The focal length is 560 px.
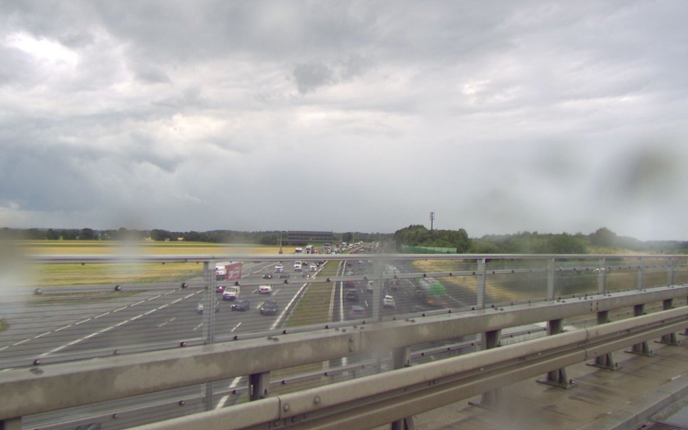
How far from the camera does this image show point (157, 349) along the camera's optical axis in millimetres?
42046

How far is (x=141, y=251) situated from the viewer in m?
3.61

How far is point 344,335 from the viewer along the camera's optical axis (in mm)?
50843

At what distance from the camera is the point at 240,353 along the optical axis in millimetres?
42968

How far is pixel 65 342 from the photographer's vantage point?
41729mm

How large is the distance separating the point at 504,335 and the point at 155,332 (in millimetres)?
46572

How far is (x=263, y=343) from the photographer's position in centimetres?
4754

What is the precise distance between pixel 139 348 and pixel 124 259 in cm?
4224

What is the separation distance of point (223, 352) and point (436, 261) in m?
39.6

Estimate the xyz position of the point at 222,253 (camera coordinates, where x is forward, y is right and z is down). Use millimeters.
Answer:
(4032, -902, 271)

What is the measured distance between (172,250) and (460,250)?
362 centimetres

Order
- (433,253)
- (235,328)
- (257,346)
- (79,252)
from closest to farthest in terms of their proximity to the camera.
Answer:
(79,252) → (433,253) → (257,346) → (235,328)

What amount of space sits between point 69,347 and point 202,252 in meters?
42.6

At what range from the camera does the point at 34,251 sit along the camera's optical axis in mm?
2996

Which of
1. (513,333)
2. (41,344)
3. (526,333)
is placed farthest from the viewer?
(41,344)

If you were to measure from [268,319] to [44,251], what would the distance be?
58.1 meters

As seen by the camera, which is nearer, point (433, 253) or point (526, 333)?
point (433, 253)

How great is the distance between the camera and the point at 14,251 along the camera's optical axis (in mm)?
2924

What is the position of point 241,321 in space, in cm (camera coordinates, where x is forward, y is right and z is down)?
(5807, -1095, 1086)

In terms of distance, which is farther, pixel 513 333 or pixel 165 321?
pixel 165 321

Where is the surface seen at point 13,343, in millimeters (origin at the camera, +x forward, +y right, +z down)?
(39946, -25615, 9522)

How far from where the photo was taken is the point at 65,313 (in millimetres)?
3134

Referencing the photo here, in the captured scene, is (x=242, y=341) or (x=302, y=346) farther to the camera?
(x=242, y=341)
